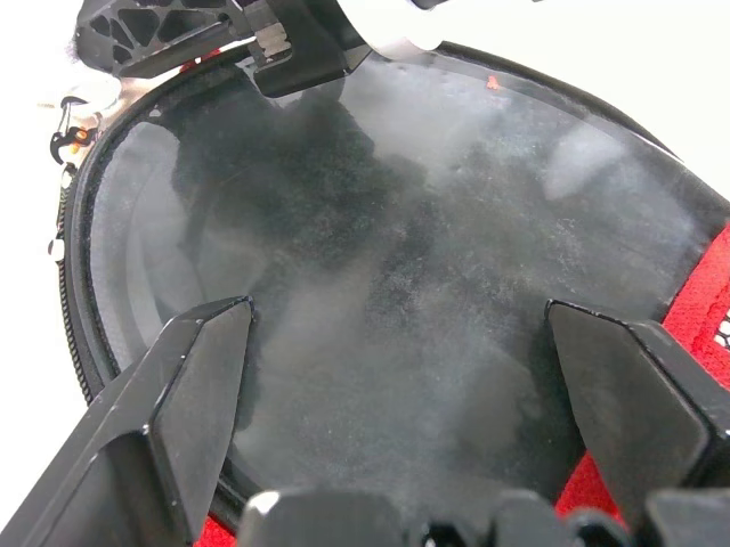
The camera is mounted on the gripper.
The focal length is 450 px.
Q1. Please report the distance between the lens and the case at x=435, y=261. In centimetres, please. Number only.
A1. 12.0

Q2. Please report the distance between the lens and the spot at pixel x=587, y=464. In centimetres, please. Number only.
A2. 9.0

Q3. Does the spot at pixel x=324, y=74 sit beyond the 8 centimeters mark from the camera? True or false?
A3. true

Q4. Nearer to camera: the spot at pixel x=26, y=497, or the spot at pixel x=488, y=433?
A4. spot at pixel x=26, y=497

Q5. The case at x=435, y=261 to the spot at pixel x=558, y=169, how far in centimetres? Number only.
A5. 5.7

